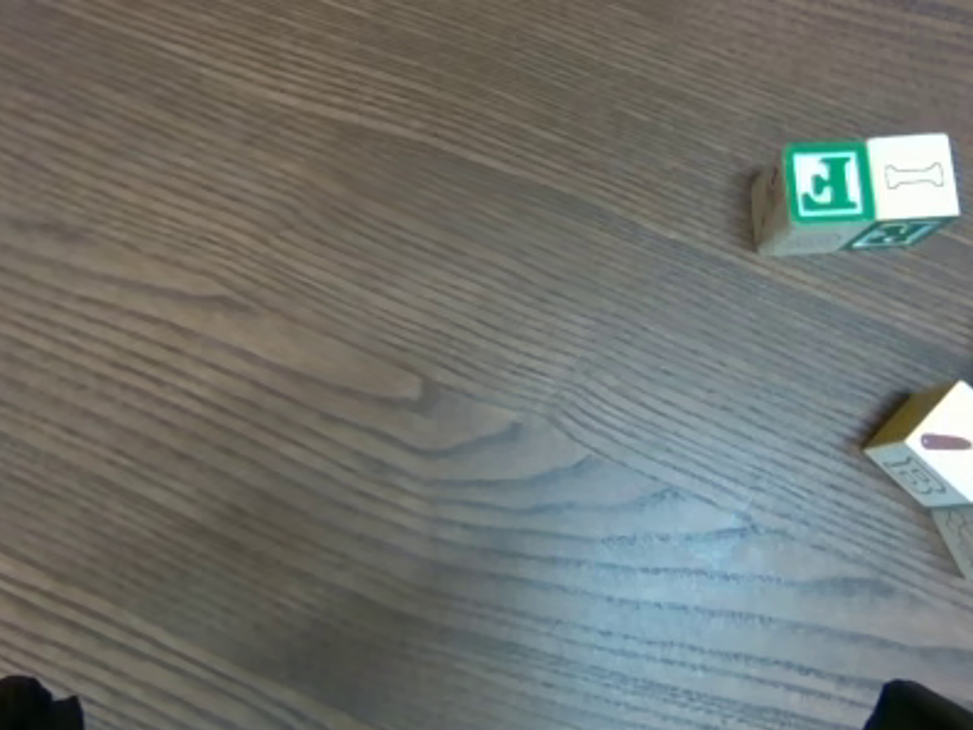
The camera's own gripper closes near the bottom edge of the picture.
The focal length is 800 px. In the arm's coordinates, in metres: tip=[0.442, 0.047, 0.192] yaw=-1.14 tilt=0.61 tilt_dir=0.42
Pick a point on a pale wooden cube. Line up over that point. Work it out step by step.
Pale wooden cube: at (947, 443)
Going straight down, the gripper lands at: (435, 621)
Offset right in the image: about 0.170 m
Offset up in the image: about 0.062 m
Image right, in the arm's axes = (cos(yaw), sin(yaw)) = (cos(-1.14), sin(-1.14)) = (0.418, -0.909)
Image up, in the arm's axes = (-sin(yaw), cos(yaw)) = (0.909, 0.418)
Move = offset right * image right + offset up * image up = 0.170 * (0.418, -0.909) + 0.062 * (0.909, 0.418) = (0.127, -0.129) m
Goal = tip + move = (0.442, 0.047) + (0.127, -0.129) = (0.569, -0.082) m
Length of the move = sqrt(0.127^2 + (-0.129)^2) = 0.181 m
Lined up before moving (within 0.02 m)? 0.181 >= 0.02, so no
